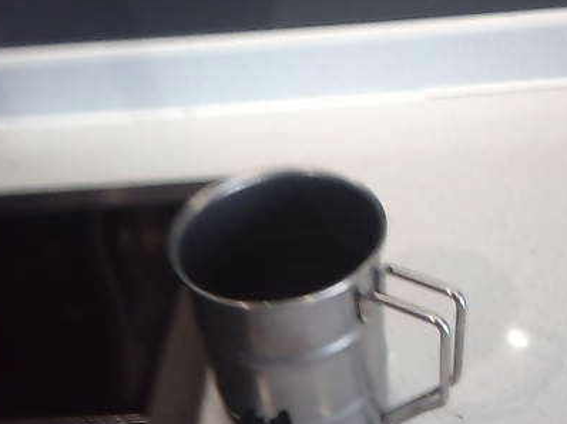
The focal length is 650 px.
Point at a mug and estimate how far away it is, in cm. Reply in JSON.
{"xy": [275, 249], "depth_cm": 26.4}
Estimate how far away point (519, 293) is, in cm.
33.5
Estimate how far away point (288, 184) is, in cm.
25.4
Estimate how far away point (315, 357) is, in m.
0.213
